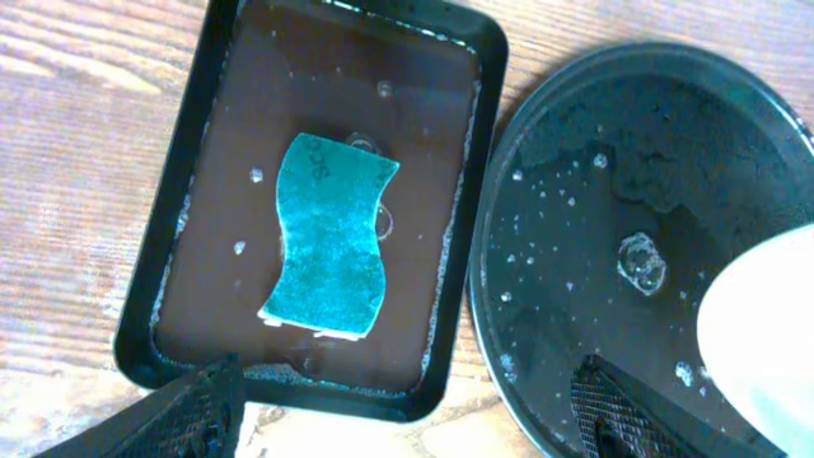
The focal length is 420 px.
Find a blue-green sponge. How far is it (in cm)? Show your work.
Location: (328, 242)
Opposite edges: (318, 333), (343, 143)
Size in pixels = sqrt((343 - 318)^2 + (333 - 143)^2) = 192 px
Actual size ≈ 11.7 cm
Distance from the camera = focal length * actual size / size in pixels = 420 * 11.7 / 192 = 25.6 cm
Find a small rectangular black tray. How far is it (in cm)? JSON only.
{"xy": [159, 280], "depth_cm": 24.7}
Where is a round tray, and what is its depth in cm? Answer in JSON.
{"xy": [598, 204], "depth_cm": 32.3}
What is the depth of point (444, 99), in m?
0.300
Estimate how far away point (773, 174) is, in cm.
36.4
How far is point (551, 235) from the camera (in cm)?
31.2
